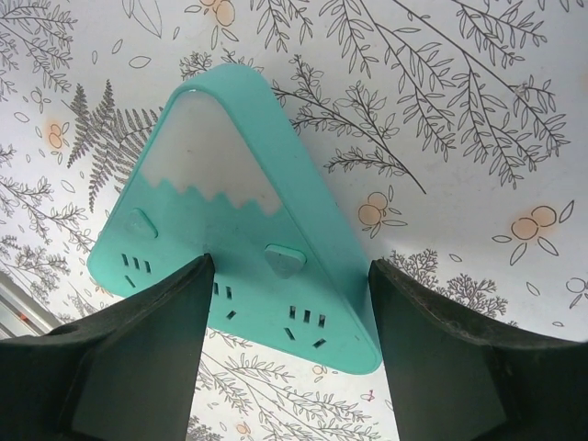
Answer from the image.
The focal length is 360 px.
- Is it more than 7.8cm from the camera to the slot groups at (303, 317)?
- yes
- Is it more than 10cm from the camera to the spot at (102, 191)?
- yes
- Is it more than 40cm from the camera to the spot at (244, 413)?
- no
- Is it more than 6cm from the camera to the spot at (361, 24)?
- yes
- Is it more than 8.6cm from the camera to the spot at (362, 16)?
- yes
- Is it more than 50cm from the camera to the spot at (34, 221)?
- no
